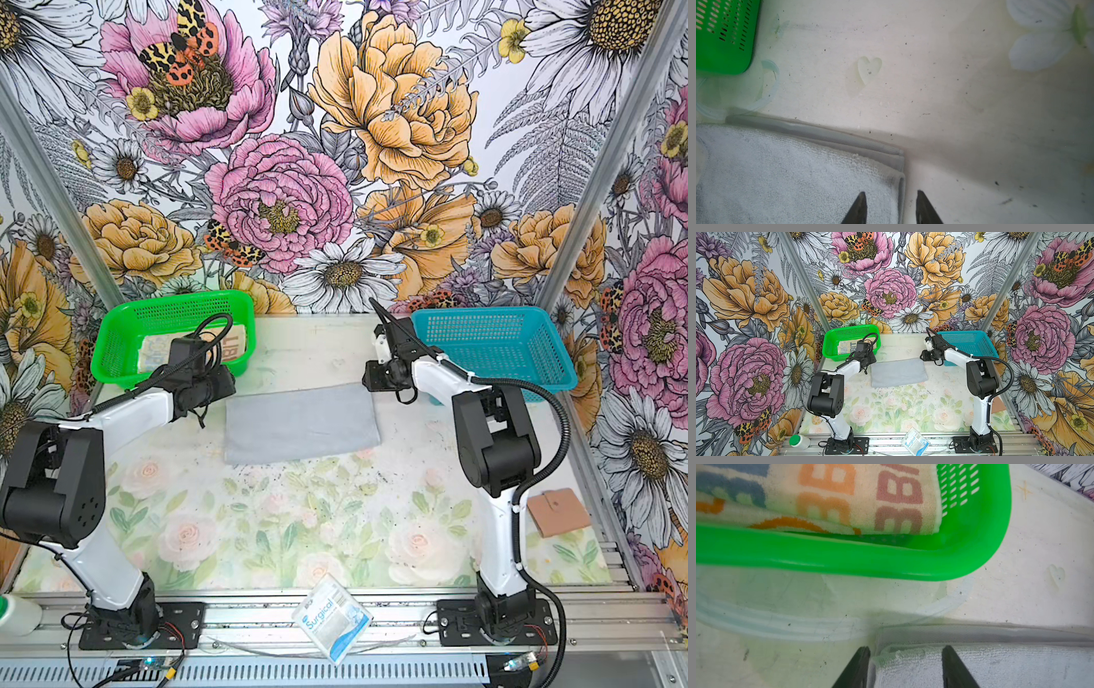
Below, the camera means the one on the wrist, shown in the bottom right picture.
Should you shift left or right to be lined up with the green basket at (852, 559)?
left

